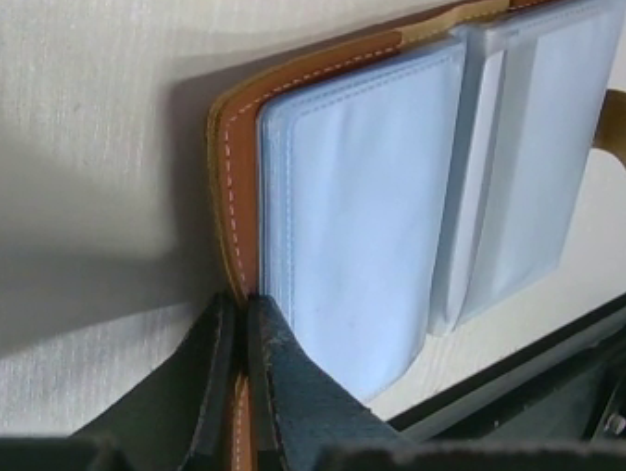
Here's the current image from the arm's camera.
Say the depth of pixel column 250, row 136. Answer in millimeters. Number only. 128
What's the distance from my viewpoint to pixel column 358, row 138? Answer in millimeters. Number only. 144
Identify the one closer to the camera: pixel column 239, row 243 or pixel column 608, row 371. pixel column 239, row 243
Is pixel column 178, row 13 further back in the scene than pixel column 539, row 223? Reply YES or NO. NO
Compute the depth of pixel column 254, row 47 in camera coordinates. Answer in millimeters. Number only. 131
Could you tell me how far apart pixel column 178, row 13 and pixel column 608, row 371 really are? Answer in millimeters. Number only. 357
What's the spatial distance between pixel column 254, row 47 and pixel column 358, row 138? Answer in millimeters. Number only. 28
